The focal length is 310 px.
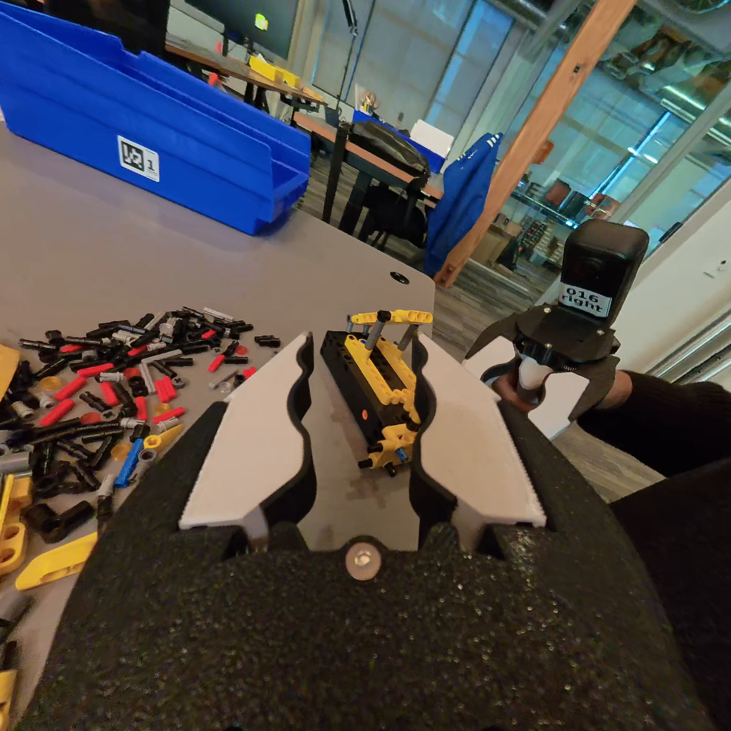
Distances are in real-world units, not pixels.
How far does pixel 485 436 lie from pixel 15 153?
0.498m

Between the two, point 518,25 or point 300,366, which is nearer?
point 300,366

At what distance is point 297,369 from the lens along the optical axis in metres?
0.106

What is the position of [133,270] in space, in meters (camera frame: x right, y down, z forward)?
(-0.191, -0.078, 0.253)

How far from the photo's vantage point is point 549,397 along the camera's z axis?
22.7 centimetres

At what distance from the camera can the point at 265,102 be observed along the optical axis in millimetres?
3895

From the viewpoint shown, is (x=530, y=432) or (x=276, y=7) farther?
(x=276, y=7)

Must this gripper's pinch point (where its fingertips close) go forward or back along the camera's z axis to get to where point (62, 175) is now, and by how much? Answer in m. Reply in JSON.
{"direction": "forward", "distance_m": 0.157}

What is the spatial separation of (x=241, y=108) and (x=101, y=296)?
40.8 centimetres

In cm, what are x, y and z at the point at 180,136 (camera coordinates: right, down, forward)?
(-19.0, -23.5, 31.5)

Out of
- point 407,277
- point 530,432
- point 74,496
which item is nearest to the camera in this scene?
point 530,432

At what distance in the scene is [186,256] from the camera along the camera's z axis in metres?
0.298

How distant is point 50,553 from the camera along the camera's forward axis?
0.115 m

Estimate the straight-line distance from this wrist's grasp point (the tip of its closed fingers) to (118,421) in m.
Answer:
0.137

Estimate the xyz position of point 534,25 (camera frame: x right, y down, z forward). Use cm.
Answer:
(237.8, -478.5, 431.8)

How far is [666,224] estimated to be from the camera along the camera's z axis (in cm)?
320.1

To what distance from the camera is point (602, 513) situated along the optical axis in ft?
0.208

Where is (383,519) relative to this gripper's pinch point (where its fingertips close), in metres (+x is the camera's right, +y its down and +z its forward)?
(0.011, 0.107, 0.032)

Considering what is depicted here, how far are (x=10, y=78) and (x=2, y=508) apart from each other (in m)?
0.430

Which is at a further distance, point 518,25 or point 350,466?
point 518,25

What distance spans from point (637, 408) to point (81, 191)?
1.968 feet

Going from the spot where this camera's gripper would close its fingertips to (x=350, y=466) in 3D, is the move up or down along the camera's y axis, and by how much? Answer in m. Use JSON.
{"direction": "down", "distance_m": 0.081}

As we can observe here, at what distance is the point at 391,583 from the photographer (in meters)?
0.049

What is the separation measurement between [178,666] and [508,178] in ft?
9.388

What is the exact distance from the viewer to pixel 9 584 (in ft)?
0.358

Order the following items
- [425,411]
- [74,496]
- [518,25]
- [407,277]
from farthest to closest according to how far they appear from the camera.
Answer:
[518,25] > [407,277] > [74,496] > [425,411]

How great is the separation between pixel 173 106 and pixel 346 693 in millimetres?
432
